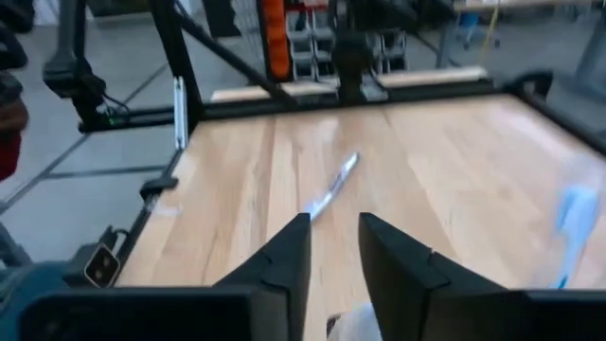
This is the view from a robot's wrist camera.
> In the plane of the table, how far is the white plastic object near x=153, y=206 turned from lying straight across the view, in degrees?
24 degrees
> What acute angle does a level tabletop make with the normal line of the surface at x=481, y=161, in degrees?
90 degrees
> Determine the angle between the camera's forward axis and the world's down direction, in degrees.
53 degrees
